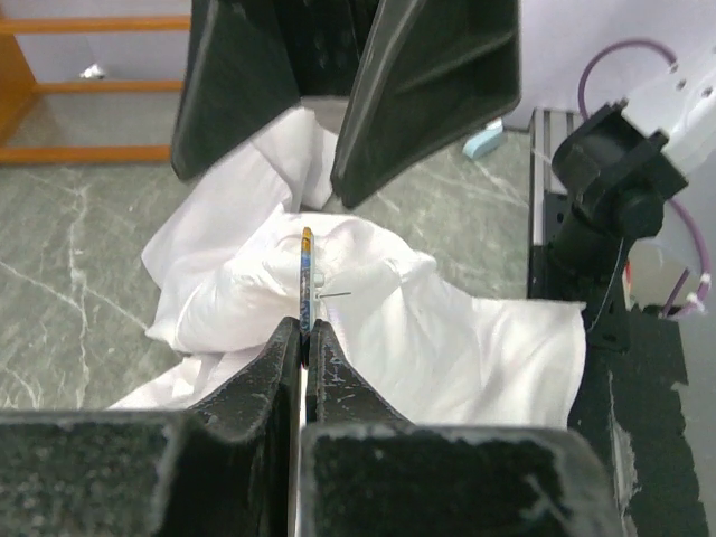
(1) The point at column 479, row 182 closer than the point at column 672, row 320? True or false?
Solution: False
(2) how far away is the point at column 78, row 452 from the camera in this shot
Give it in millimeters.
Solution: 31 millimeters
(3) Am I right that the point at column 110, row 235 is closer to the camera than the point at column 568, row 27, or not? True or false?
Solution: True
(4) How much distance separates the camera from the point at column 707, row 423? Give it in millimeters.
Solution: 379 millimeters
